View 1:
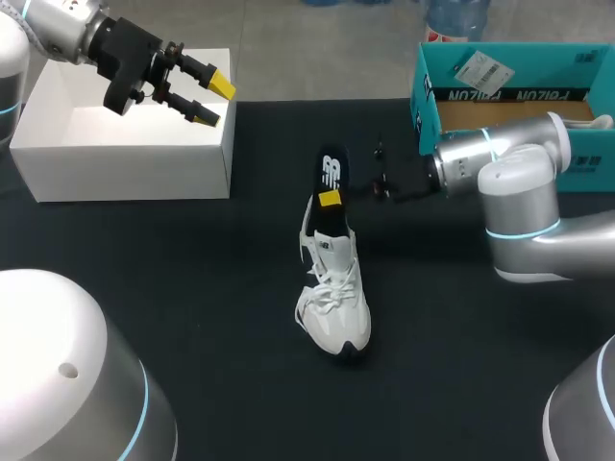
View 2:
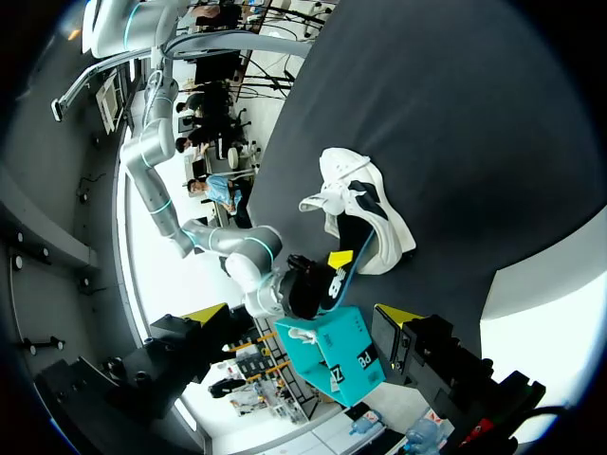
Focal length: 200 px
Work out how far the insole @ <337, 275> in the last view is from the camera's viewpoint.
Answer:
about 12.8 in
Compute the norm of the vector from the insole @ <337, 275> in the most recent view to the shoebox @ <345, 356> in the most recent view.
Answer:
about 11.8 in
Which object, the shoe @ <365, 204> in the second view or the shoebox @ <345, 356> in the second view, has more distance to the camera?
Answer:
the shoebox
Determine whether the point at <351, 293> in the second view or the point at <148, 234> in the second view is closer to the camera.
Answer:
the point at <351, 293> in the second view
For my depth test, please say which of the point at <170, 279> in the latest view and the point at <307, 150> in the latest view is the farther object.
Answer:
the point at <170, 279> in the latest view
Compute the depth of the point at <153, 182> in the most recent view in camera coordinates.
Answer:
about 19.5 in
